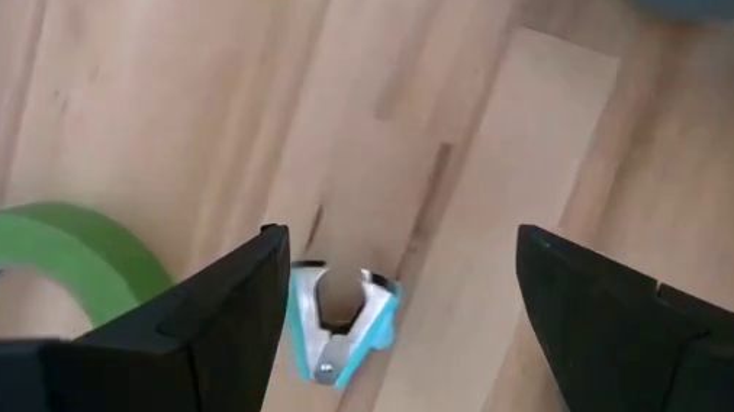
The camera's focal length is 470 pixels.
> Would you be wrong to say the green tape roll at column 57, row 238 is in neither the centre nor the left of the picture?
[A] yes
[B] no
[A] yes
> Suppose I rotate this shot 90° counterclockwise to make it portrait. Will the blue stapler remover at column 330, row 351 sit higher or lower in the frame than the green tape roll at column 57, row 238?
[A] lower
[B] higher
[B] higher
